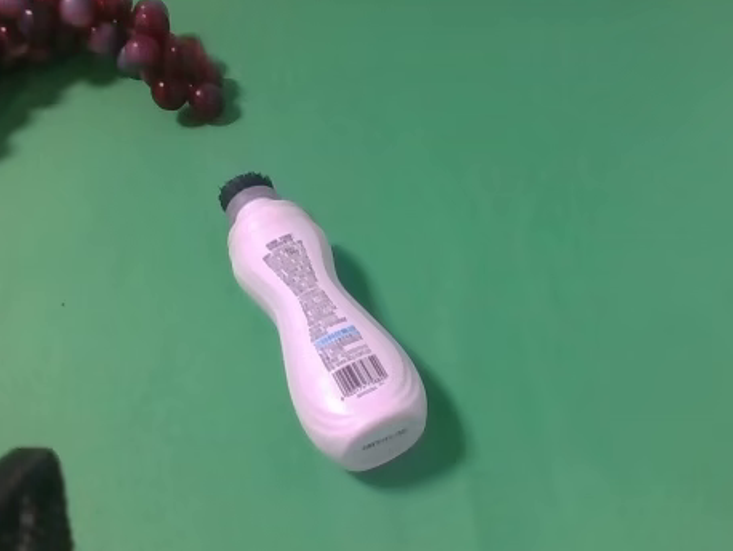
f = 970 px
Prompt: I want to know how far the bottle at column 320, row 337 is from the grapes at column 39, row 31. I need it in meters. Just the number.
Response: 0.249

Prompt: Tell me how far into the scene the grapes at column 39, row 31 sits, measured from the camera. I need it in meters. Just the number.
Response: 0.514

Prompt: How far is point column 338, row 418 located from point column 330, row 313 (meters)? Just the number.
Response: 0.045

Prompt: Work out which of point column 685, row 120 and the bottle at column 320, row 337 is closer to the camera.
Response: bottle at column 320, row 337

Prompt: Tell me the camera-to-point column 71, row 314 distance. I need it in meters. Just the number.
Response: 0.450

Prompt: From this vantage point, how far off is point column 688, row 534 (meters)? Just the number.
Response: 0.362

